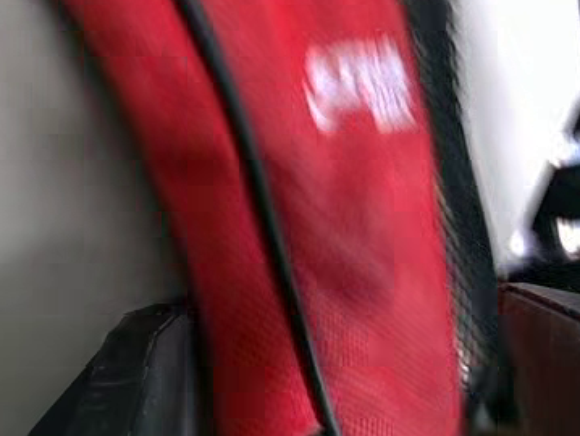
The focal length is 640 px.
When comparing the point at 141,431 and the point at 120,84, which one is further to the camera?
the point at 120,84

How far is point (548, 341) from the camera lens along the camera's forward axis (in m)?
0.088

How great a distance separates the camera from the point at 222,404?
9.9cm

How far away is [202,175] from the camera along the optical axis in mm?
91

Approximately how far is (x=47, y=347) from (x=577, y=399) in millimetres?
71

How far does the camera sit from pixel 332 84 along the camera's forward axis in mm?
117

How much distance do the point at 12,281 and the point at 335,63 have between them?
6.8 centimetres

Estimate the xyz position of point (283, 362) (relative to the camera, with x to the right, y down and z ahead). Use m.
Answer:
(-0.001, 0.022, 0.098)

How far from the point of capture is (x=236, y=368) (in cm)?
9.7

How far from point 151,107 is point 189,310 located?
0.100 feet

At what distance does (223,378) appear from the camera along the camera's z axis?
0.323ft

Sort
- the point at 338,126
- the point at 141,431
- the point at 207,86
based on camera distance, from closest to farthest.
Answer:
the point at 141,431, the point at 207,86, the point at 338,126

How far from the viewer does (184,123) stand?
9.0 centimetres

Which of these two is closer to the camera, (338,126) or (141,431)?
(141,431)

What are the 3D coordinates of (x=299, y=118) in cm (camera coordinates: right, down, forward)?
(0.2, -1.6, 10.4)

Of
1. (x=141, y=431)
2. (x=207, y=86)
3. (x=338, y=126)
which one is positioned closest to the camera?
(x=141, y=431)

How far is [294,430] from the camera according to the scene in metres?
0.099

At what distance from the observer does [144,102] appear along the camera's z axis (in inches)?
3.53

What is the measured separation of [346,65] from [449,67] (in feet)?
0.258

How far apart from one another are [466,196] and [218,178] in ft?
0.399

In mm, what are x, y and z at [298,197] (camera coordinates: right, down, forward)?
(1, -3, 101)

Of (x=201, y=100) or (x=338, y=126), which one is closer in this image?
(x=201, y=100)

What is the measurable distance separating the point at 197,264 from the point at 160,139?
1.9 cm
